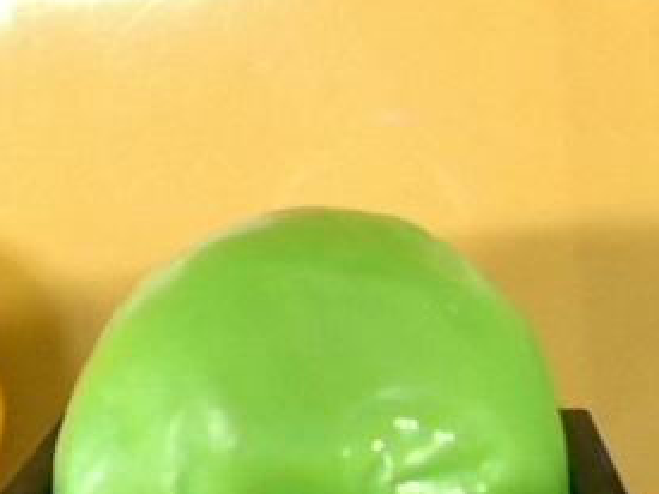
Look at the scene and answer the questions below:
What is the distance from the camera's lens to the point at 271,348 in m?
0.127

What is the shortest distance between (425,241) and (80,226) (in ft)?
0.404

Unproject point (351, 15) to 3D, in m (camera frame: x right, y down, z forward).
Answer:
(0.005, -0.058, 0.229)

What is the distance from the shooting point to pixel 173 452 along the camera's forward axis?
123 mm

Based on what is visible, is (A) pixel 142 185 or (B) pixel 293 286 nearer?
(B) pixel 293 286

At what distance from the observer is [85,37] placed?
23.4 cm

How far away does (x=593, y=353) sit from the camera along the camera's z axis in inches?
9.44

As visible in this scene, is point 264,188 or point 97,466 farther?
point 264,188

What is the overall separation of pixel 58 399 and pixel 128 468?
0.442 ft

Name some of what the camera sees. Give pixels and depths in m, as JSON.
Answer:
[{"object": "apple", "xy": [310, 452], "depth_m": 0.122}]

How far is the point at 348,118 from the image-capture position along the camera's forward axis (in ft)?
0.767

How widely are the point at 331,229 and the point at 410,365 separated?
0.026 m

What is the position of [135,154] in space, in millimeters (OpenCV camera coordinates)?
(-49, -24, 239)

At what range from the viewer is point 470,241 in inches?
9.36

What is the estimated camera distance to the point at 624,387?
0.790 ft

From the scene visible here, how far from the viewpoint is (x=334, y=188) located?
237 mm

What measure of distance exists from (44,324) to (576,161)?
0.470 ft
